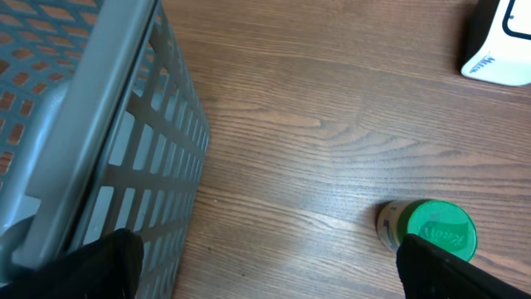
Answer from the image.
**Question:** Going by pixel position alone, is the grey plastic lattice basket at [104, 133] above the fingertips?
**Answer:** Yes.

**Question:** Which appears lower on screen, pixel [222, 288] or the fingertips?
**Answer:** Pixel [222, 288] is lower in the photo.

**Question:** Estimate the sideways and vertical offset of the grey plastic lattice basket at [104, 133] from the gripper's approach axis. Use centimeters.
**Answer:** The in-plane displacement from the gripper axis to the grey plastic lattice basket at [104, 133] amounts to 5.0 cm to the left and 4.0 cm up.

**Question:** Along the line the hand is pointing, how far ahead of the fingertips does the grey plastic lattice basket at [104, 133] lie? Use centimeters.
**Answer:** 0.7 cm forward.

